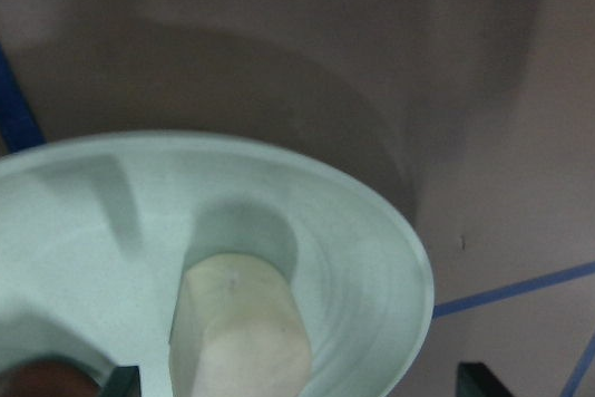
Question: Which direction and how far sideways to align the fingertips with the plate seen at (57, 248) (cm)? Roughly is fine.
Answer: left by 7 cm

